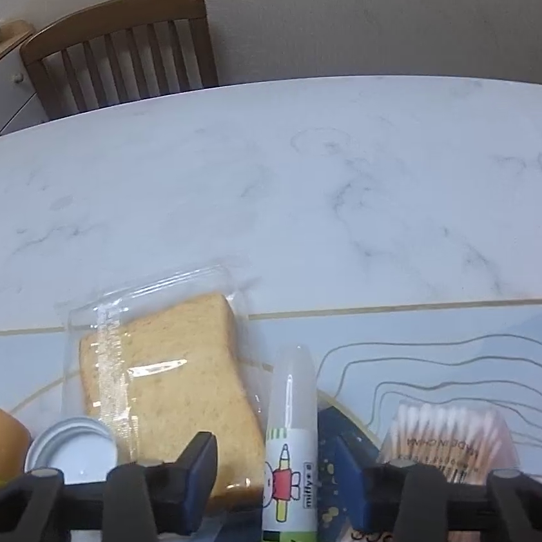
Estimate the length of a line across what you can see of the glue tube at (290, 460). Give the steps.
Actual size ≈ 1.7 cm
Endpoints: (266, 460), (316, 462)
Size in the image = √((316 - 266)² + (462 - 460)²) = 50 px
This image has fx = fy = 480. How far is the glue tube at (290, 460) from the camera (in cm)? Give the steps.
Distance from the camera = focal length · actual size / size in the image = 480 · 1.7 / 50 = 16.3 cm
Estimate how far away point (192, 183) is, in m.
0.33
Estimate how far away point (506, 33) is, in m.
0.89
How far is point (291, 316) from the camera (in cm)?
24.4
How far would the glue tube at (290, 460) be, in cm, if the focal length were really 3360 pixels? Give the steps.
Distance from the camera = focal length · actual size / size in the image = 3360 · 1.7 / 50 = 114.2 cm
